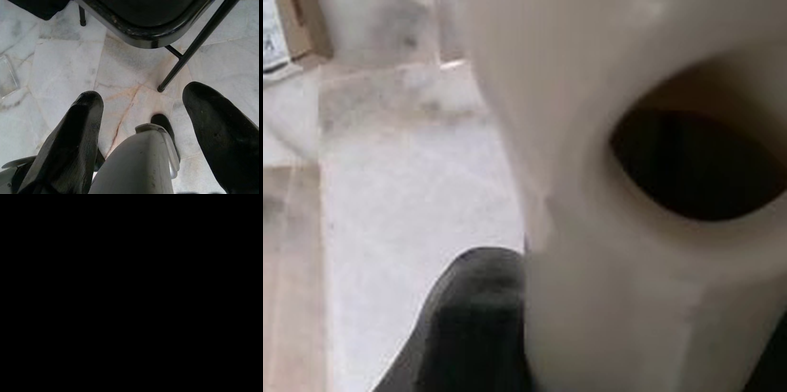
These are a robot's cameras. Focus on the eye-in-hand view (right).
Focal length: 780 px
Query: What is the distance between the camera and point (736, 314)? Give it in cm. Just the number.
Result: 5.9
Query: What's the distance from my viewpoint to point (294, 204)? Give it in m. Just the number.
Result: 0.773
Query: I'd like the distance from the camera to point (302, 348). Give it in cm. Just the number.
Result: 76.4
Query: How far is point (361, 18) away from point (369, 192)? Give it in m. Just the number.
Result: 0.170
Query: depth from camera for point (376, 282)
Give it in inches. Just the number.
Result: 29.3
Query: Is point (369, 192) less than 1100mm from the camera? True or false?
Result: True.
